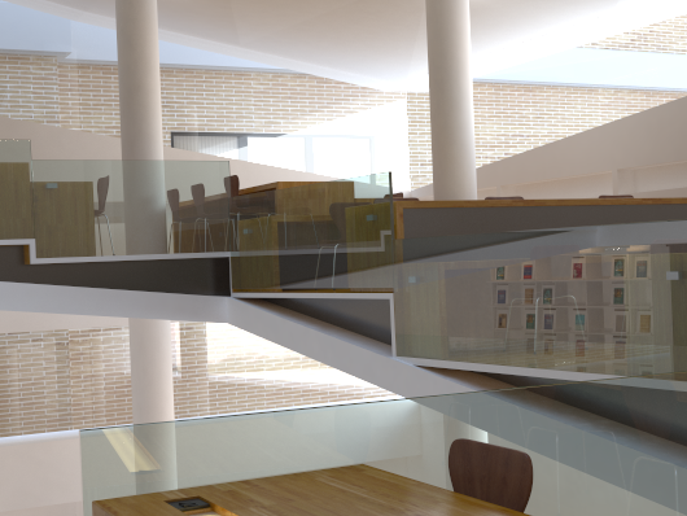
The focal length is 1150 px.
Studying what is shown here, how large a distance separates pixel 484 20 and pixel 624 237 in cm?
701

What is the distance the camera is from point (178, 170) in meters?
9.61

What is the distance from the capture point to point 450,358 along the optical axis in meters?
7.02

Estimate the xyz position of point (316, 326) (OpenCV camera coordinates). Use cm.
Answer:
(-20, 51, 865)

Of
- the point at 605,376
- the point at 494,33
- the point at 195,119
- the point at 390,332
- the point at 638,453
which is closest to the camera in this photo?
the point at 638,453

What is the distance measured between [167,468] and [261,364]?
11842 millimetres

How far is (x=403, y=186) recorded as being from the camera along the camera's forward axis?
15845 mm

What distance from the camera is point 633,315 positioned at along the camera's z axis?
562 centimetres

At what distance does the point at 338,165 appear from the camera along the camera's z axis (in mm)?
15434

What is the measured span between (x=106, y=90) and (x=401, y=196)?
4581mm

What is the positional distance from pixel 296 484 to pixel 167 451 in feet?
1.20

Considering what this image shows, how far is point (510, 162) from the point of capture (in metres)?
13.4

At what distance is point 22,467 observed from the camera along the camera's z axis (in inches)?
528

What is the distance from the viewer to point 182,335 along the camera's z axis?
14473 mm

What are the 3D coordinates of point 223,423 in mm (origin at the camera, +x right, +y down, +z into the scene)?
(-325, 450, 3165)

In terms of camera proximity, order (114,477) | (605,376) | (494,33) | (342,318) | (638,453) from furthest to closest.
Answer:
(494,33) > (342,318) > (605,376) > (638,453) > (114,477)

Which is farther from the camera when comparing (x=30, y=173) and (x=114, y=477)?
(x=30, y=173)

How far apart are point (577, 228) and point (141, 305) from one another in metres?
4.56

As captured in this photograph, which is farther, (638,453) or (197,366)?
(197,366)

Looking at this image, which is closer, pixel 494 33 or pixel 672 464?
pixel 672 464

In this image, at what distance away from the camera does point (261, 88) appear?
49.2 feet

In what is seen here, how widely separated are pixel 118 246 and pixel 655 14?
5674mm

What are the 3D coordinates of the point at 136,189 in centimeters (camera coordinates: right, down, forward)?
(-167, -55, 946)
